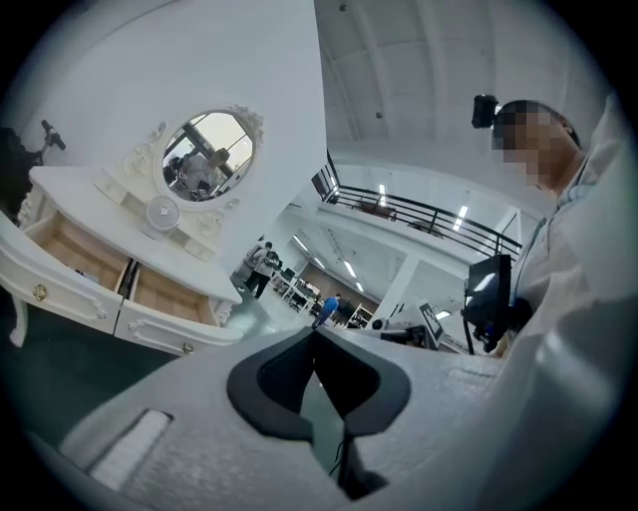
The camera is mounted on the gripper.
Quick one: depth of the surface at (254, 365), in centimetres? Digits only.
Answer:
5.7
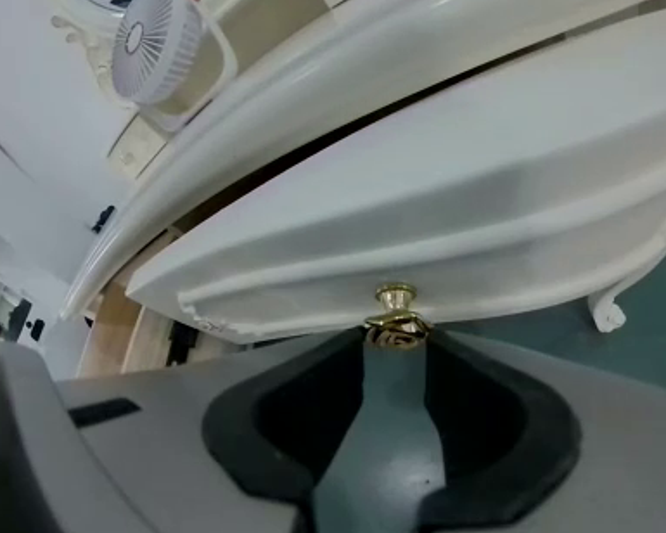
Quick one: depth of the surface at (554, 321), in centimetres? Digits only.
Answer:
54.0
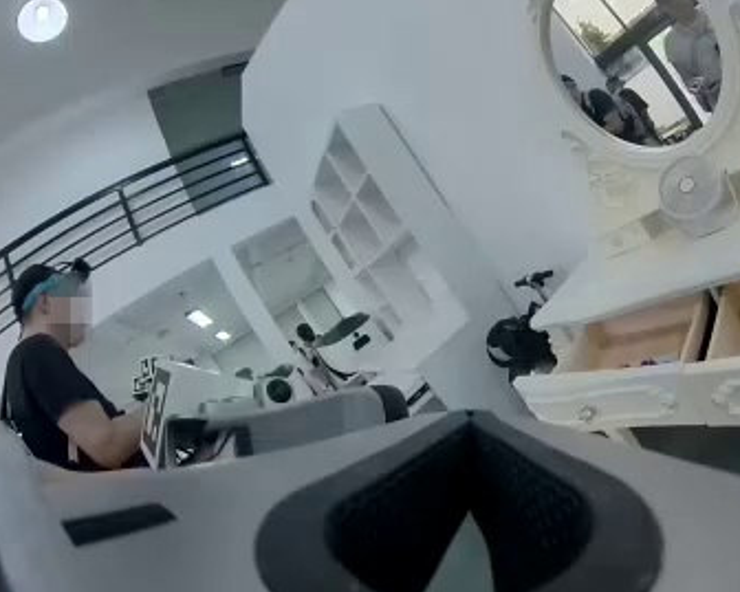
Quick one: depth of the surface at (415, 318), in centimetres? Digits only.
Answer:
212.5
